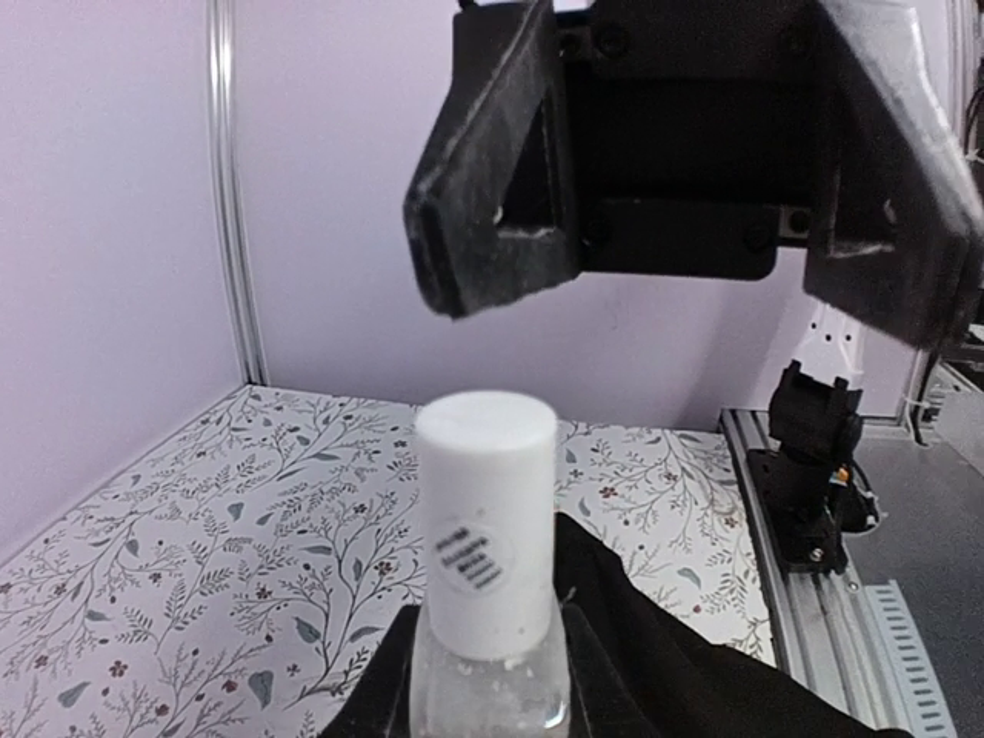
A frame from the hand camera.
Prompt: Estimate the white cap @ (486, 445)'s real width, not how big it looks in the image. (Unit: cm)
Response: 1.4 centimeters

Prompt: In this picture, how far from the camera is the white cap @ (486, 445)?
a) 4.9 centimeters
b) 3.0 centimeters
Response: a)

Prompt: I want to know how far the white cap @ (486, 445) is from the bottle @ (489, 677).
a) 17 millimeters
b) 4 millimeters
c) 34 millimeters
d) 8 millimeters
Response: c)

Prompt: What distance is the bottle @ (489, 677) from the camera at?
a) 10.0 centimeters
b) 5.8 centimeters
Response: b)

